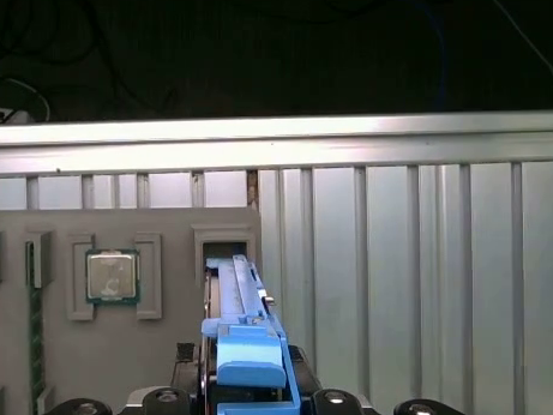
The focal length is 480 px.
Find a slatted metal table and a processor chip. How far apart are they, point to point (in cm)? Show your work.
Slatted metal table: pixel (428, 283), depth ≈ 35.4 cm
Processor chip: pixel (110, 276), depth ≈ 32.3 cm
Gap across the image ≈ 23.2 cm
Depth gap = 35.4 − 32.3 = 3.1 cm
Distance = √(gap across the image² + depth gap²) = √(23.2² + 3.1²) = 23.4 cm
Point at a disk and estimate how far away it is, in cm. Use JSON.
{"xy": [234, 288], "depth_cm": 20.6}
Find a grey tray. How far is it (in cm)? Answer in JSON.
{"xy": [119, 367], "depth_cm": 33.7}
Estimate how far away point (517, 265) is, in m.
0.36
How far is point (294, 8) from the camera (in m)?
1.17
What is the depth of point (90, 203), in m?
0.34
